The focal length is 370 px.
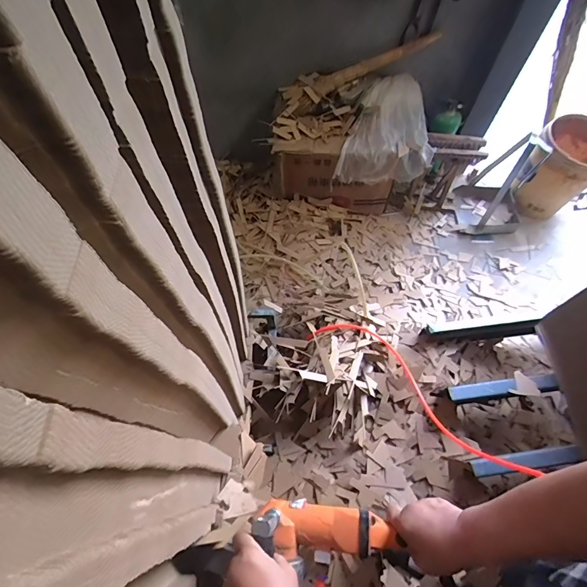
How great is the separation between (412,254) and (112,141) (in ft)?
5.505

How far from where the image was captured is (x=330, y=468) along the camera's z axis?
1.260m

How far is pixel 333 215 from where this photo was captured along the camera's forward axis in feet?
5.820

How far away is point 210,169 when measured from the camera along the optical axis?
59.9 centimetres

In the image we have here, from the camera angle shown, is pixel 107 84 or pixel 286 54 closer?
pixel 107 84

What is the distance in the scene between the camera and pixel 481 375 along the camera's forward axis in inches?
58.06

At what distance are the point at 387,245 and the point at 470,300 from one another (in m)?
0.456

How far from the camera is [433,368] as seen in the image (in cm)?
135.8

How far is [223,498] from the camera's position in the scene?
64.9 cm

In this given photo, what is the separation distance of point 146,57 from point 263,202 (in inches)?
57.27

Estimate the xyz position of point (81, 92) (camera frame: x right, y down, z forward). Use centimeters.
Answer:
(-13.1, -12.4, 22.9)

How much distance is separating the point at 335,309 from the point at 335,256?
401mm

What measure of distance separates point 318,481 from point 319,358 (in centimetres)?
41.6

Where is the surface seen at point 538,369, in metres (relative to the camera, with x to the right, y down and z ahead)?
(1.026, 0.321, 1.559)

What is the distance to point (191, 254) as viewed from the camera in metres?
0.512

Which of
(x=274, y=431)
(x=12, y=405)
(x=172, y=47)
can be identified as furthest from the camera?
(x=274, y=431)

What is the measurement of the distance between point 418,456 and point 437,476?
82mm

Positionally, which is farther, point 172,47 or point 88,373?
point 172,47

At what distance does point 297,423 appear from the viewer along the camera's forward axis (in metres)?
1.285

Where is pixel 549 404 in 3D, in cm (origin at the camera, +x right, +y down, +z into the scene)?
(101.6, 43.9, 147.4)

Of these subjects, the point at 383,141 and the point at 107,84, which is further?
the point at 383,141

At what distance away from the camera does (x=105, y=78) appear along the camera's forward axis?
10.97 inches

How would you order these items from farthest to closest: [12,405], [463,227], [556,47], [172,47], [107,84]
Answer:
[463,227] > [556,47] > [172,47] > [107,84] > [12,405]
